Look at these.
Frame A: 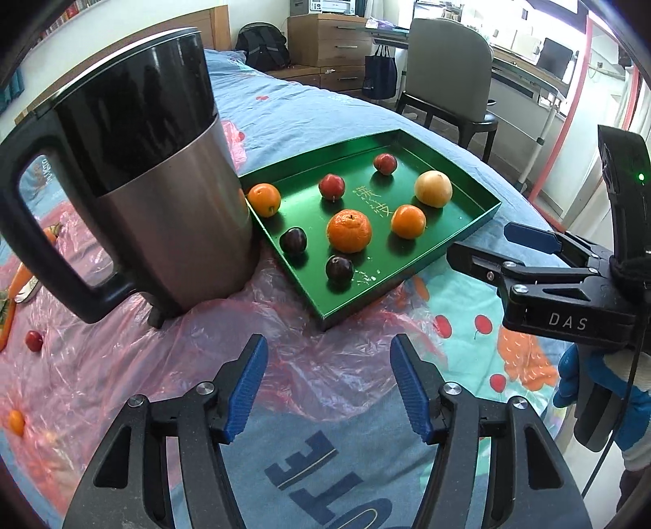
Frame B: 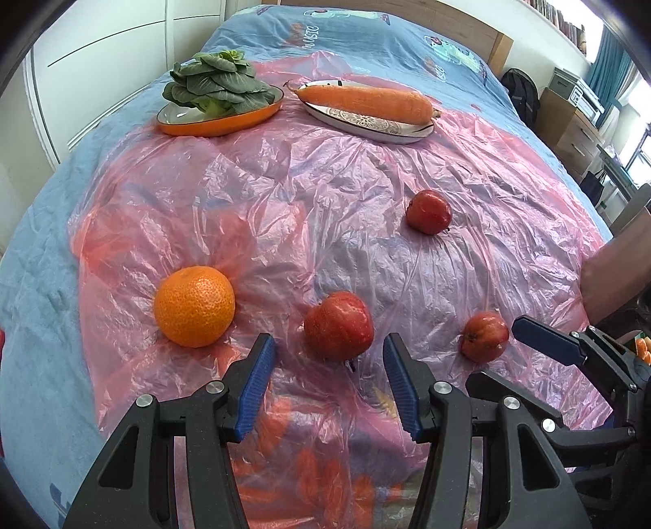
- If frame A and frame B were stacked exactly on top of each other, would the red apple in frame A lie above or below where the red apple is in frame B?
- above
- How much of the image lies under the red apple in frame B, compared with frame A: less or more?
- less
